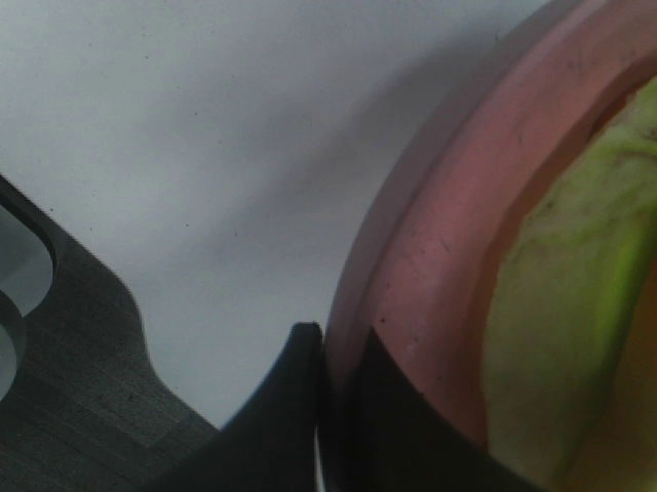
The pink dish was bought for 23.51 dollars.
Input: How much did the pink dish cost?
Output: 23.51 dollars
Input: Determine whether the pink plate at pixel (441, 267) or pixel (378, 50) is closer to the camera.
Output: I'd say the pink plate at pixel (441, 267).
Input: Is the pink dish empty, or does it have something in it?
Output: The pink dish has something in it.
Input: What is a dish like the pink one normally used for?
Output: Holding or serving food
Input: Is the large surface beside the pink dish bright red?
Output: No, it's whitish grey.
